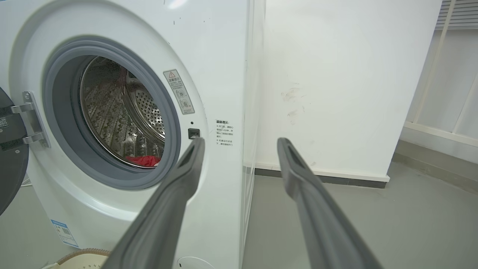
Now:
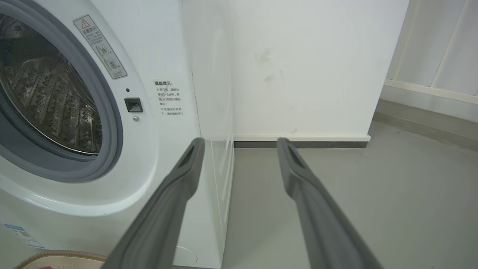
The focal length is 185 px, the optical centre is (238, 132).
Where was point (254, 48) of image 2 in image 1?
[281, 87]
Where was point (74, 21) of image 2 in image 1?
[164, 72]
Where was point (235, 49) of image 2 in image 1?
[264, 86]
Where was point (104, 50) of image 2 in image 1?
[181, 93]
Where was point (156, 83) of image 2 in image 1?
[217, 121]
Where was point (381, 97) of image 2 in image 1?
[401, 138]
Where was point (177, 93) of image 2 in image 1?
[231, 130]
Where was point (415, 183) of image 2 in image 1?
[434, 229]
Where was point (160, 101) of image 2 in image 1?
[217, 134]
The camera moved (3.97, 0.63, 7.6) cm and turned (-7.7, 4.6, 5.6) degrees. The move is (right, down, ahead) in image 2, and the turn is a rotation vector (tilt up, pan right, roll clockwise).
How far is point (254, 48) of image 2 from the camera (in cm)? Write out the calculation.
Match in image 1: (281, 87)
Lens distortion: small
Without the rotation = (281, 87) rotated by (7.7, -4.6, -5.6) degrees = (261, 57)
Parallax in y = 57 − 48 = 9 px, too small to triangulate
Estimated depth ≈ 77.7 cm
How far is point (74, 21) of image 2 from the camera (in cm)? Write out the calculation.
Match in image 1: (164, 72)
Lens distortion: too large to triangulate
Estimated depth ≈ 22.3 cm
